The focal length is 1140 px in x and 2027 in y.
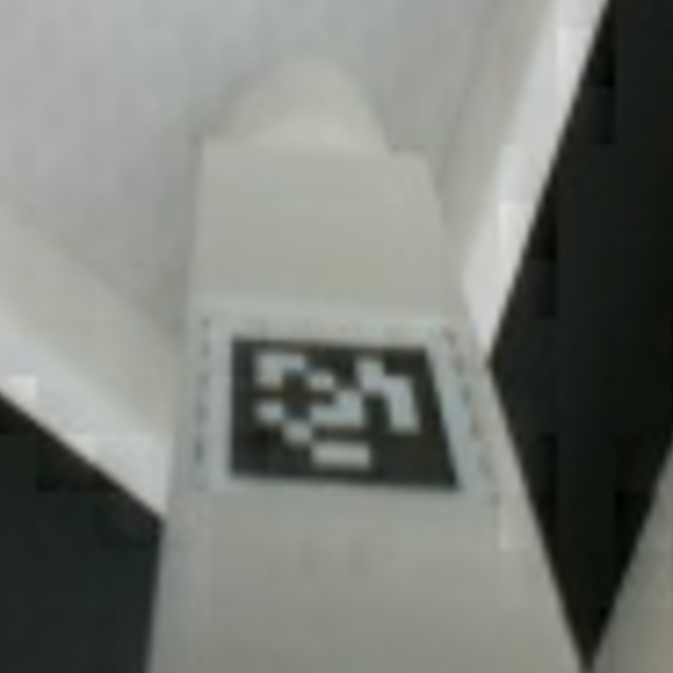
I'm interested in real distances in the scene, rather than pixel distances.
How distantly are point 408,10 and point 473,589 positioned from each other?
4.20 inches

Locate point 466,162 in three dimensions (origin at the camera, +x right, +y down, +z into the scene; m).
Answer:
(0.021, -0.016, 0.186)

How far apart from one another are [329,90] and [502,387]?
0.04 m

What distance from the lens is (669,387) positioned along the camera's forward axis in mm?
205

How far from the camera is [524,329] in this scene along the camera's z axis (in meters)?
0.20

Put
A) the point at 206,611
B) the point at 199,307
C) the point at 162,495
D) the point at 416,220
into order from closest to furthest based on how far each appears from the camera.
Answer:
the point at 206,611 < the point at 199,307 < the point at 416,220 < the point at 162,495

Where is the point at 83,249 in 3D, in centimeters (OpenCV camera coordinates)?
(-4.3, -0.8, 19.4)

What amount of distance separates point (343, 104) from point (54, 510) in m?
0.07

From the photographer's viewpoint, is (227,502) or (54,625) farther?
(54,625)

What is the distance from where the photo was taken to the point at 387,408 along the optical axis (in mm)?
110

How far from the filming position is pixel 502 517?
0.10 metres

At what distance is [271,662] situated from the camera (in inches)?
3.31

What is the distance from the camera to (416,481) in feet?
0.33

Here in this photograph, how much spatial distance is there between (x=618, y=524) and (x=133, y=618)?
88 millimetres

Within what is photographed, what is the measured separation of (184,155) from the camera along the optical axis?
0.631 ft

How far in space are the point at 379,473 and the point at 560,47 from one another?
0.255 ft

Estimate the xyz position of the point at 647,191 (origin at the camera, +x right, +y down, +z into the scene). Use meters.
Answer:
(0.053, -0.014, 0.198)

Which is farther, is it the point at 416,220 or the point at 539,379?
the point at 539,379

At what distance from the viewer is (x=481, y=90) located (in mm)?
188

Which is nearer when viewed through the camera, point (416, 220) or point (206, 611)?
point (206, 611)

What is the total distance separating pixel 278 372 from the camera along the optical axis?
0.371ft

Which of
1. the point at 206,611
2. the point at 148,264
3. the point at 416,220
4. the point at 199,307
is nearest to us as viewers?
the point at 206,611
